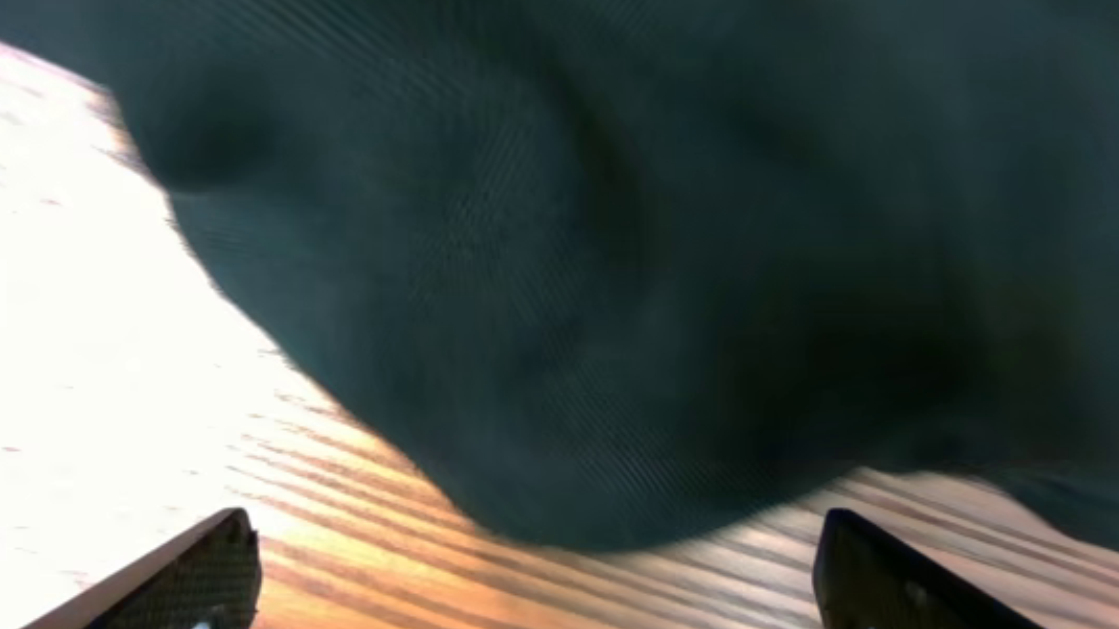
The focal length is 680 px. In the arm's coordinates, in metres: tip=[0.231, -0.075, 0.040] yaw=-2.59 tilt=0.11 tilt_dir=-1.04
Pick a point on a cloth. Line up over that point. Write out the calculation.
Cloth: at (701, 207)
Spot straight below the gripper: (538, 381)
Error right in the image ≈ 0.031 m
Error up in the image ≈ 0.037 m
Image right, in the arm's axes = (cos(yaw), sin(yaw)) = (cos(-2.59), sin(-2.59)) = (-0.852, -0.524)
Image up, in the arm's axes = (-sin(yaw), cos(yaw)) = (0.524, -0.852)
Move = error right · image right + error up · image up = 0.031 · (-0.852, -0.524) + 0.037 · (0.524, -0.852) = (-0.007, -0.048) m
Goal = tip + move = (0.231, -0.075) + (-0.007, -0.048) = (0.224, -0.123) m
Distance to move = √((-0.007)² + (-0.048)²) = 0.049 m
Lined up before moving (within 0.02 m)? 0.049 ≥ 0.02, so no
